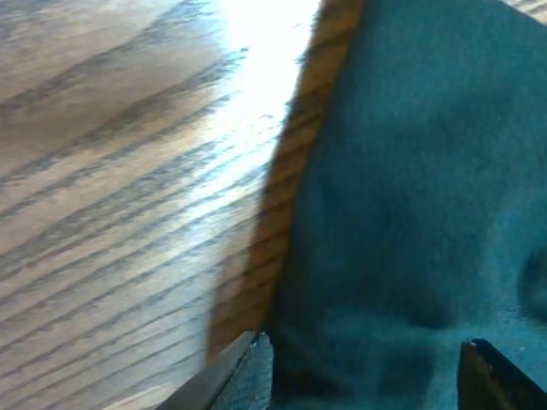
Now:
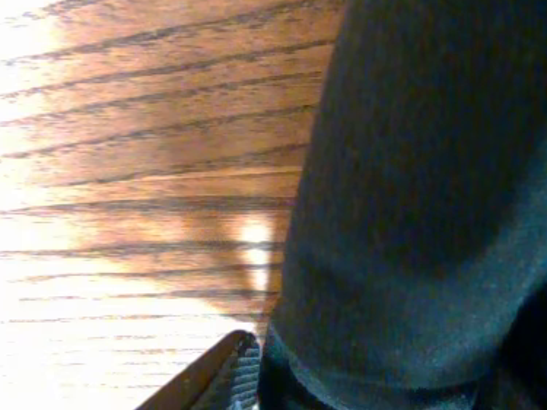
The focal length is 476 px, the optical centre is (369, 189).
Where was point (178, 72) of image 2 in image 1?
[69, 365]
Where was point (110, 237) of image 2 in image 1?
out of view
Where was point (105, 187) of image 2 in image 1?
out of view
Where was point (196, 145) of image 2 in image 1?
[90, 398]
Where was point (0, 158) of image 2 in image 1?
out of view
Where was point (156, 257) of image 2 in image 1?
out of view
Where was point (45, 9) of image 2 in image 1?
out of view
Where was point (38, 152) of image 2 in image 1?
out of view
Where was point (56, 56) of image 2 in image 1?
out of view
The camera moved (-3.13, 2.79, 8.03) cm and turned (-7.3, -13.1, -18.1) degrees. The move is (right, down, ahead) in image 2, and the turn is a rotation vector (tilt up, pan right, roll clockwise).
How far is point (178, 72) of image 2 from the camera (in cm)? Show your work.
Match in image 1: (69, 365)
Lens distortion: small
With the camera's turn undone = (69, 365) rotated by (7.3, 13.1, 18.1) degrees = (184, 213)
Disparity in y = 213 − 72 = 141 px
Pixels from centre = 213 − 189 = 24 px
Depth = (focal length × move down − pixels from centre × move ahead) ÷ disparity = (476 × 2.79 − 24 × 8.03) ÷ 141 = (1328.04 − 192.72) ÷ 141 = 1135.32 ÷ 141 = 8.1 cm
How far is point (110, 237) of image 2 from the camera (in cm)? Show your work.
Match in image 1: out of view, so can't triangulate
Depth by eye ≈ 9.3 cm
